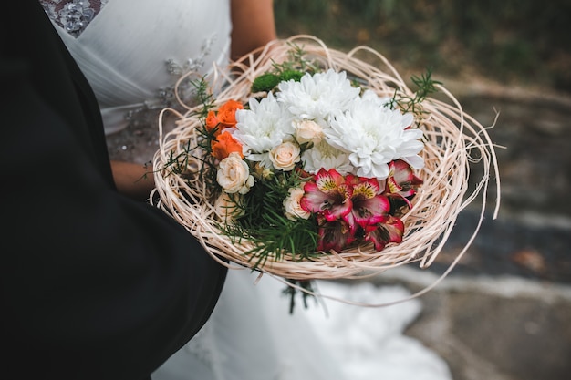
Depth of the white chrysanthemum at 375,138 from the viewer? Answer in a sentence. Along the camera's viewing axis, the white chrysanthemum at 375,138 is 77.4 cm out.
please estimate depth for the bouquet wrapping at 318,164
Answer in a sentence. The camera depth at the bouquet wrapping at 318,164 is 80.3 cm.
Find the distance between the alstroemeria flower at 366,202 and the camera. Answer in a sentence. The range from the camera to the alstroemeria flower at 366,202 is 77.5 cm.
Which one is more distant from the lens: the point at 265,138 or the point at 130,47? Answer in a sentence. In this photo, of the point at 265,138 and the point at 130,47, the more distant one is the point at 130,47.
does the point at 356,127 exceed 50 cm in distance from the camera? yes
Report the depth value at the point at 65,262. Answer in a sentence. The distance from the camera to the point at 65,262 is 63.1 cm.
